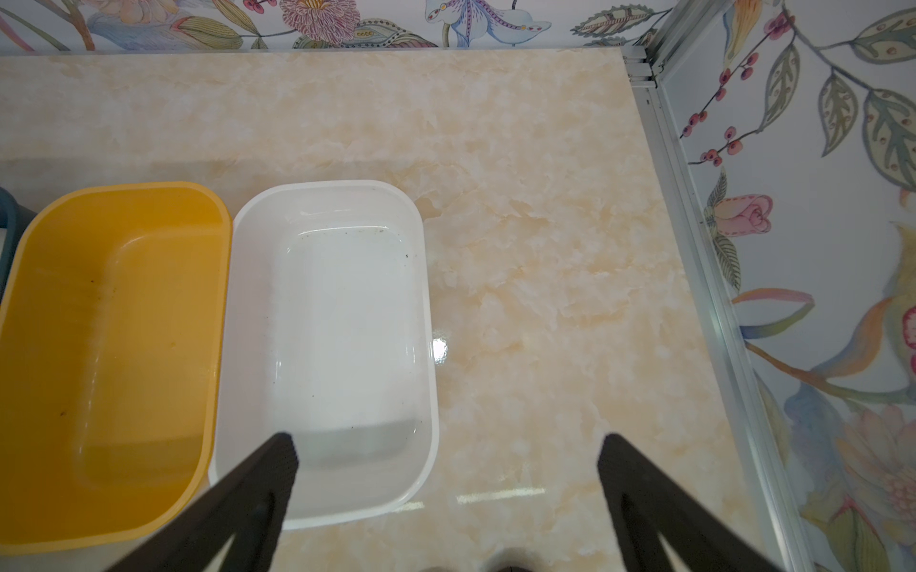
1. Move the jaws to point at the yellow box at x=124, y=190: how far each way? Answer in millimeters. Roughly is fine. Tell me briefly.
277 mm to the left and 26 mm up.
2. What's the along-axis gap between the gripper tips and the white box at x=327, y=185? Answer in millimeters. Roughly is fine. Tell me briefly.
226 mm in the pointing direction.
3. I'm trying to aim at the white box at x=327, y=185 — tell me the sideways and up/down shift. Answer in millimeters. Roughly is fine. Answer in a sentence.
Jog 109 mm to the left and 27 mm up.
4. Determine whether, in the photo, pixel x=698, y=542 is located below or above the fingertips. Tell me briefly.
In the photo, pixel x=698, y=542 is below the fingertips.
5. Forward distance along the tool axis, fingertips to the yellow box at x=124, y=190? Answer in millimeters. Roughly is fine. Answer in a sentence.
I'd say 207 mm.
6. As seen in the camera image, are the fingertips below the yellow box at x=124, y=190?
Yes.
